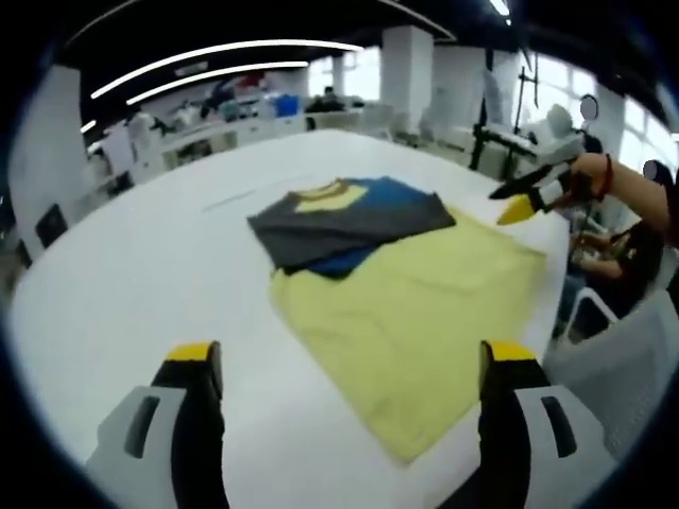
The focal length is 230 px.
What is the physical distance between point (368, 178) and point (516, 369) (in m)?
0.49

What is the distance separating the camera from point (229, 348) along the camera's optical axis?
0.18 meters

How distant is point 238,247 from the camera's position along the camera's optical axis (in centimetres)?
30.4

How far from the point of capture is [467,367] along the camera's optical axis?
16.6 cm

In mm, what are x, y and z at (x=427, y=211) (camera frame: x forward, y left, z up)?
(378, -140, 66)

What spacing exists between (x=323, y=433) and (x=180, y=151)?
505.6 centimetres

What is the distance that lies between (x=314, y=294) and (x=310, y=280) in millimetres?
21

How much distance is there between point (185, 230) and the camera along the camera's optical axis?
344 mm

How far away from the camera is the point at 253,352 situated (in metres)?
0.18

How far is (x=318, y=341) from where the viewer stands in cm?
19.5

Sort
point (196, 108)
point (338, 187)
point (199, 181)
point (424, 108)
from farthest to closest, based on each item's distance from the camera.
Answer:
point (196, 108) > point (424, 108) > point (199, 181) > point (338, 187)

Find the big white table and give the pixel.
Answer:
[149,265]

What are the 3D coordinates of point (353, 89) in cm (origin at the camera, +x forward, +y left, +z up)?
(451.9, -15.4, 389.3)

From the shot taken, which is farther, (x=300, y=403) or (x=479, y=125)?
(x=479, y=125)

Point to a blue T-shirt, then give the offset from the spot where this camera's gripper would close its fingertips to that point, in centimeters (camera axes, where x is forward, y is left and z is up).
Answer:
(395, 195), offset (30.0, -9.5, 15.4)

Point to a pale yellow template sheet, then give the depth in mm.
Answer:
(424, 318), 213 mm

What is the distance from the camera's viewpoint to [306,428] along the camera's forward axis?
0.426 ft

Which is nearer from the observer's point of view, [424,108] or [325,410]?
[325,410]

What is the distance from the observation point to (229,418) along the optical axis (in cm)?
12.7

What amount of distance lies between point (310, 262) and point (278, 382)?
5.86 inches
